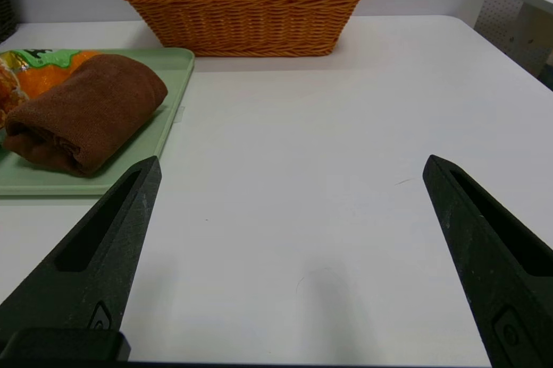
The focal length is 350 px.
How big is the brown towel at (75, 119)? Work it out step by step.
Actual size ≈ 12.4 cm
Edges: (31, 162), (136, 61)
Size in the image = √((136 - 31)² + (162 - 61)²) = 146 px
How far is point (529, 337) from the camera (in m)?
0.067
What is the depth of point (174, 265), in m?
0.220
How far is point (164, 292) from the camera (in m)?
0.206
